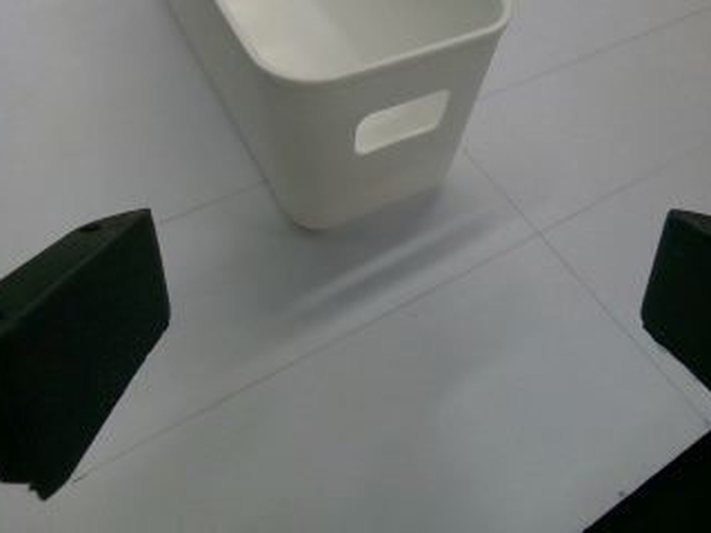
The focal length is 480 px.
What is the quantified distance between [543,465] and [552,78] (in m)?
0.229

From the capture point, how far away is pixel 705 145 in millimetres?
269

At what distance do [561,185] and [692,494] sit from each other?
150 millimetres

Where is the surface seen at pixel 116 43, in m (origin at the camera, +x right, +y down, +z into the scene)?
(-0.145, -0.136, 0.296)

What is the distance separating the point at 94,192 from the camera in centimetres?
23.9

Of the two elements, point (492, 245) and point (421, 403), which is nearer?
point (421, 403)

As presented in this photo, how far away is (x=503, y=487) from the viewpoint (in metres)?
0.175

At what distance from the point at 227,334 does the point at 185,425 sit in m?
0.039

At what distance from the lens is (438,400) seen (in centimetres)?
19.1

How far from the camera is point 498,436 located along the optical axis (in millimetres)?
185

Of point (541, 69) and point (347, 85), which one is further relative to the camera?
point (541, 69)

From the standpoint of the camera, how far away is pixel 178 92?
276mm

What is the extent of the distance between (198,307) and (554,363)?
6.03 inches

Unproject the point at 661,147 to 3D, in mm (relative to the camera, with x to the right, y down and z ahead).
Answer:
(174, -68, 267)

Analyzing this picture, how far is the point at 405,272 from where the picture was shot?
222 mm

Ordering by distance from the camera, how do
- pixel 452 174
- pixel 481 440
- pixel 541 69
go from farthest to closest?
pixel 541 69
pixel 452 174
pixel 481 440

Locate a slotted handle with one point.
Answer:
(401, 121)

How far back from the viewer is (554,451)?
0.597ft
